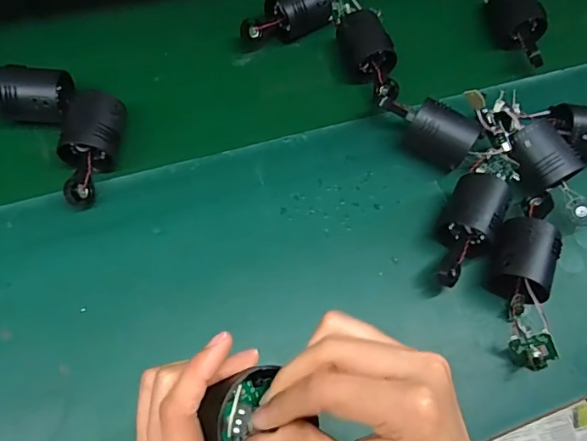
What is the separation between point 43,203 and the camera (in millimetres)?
469

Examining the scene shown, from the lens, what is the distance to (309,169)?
1.672ft

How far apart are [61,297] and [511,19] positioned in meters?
0.623

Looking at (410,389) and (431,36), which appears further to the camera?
(431,36)

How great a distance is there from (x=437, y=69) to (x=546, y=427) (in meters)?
0.554

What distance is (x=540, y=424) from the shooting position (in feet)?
2.203

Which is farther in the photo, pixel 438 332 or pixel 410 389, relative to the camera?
pixel 438 332

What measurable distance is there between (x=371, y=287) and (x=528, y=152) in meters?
0.219

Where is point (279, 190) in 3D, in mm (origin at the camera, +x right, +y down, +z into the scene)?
(-15, -32, 495)

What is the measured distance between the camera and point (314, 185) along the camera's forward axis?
0.502 meters

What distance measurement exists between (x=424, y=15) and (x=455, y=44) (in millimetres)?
86

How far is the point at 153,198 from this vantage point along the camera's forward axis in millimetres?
476

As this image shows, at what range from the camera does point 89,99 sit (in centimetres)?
47.8

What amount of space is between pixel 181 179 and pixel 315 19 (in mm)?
270

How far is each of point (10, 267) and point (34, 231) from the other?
40mm

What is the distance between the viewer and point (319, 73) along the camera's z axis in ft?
1.879

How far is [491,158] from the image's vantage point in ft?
1.667

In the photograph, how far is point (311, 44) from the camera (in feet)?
1.956

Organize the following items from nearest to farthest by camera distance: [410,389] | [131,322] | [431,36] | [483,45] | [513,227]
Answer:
1. [410,389]
2. [131,322]
3. [513,227]
4. [483,45]
5. [431,36]

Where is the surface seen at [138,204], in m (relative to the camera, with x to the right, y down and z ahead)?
(-0.155, -0.016, 0.473)

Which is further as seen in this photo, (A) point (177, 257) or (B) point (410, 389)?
(A) point (177, 257)

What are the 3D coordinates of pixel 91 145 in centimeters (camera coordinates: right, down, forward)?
(-19.8, -7.3, 46.3)

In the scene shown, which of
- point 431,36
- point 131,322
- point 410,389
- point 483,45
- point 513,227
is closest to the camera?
point 410,389
